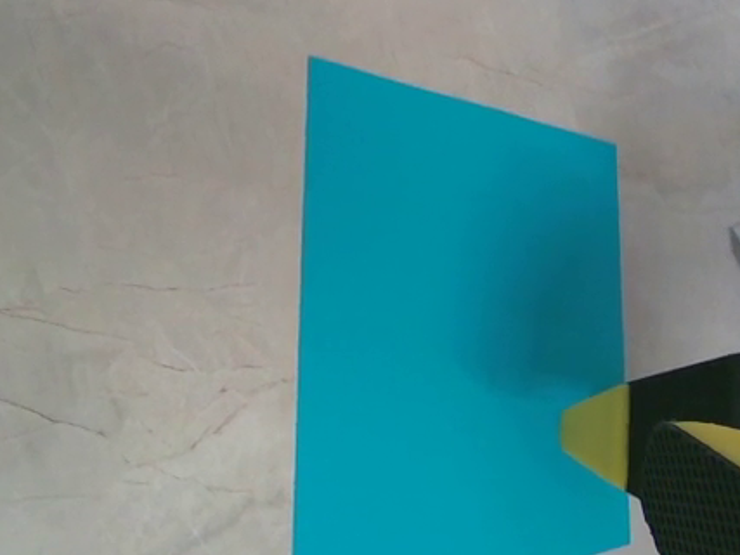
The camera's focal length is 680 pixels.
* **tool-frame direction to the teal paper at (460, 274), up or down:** down
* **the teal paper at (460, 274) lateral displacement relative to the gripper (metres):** 0.064 to the right
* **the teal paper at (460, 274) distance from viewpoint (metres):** 0.277
